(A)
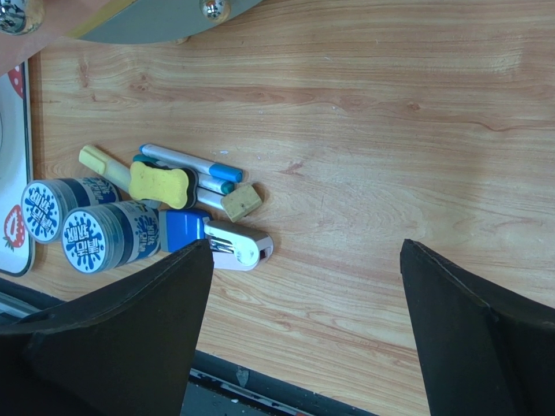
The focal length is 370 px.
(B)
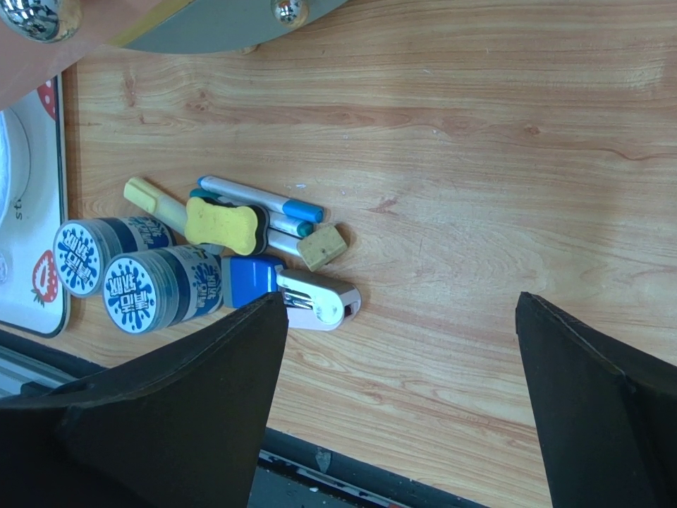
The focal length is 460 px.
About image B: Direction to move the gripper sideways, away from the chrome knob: right.
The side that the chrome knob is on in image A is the left.
